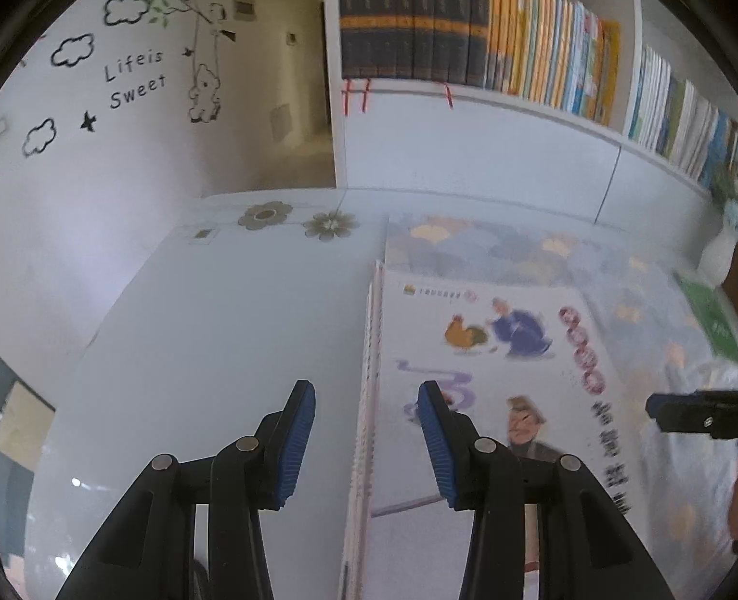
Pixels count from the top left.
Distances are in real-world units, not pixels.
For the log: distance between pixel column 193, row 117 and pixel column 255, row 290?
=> 1720 mm
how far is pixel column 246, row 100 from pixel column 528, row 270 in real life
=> 2353 mm
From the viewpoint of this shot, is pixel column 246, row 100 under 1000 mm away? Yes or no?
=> no
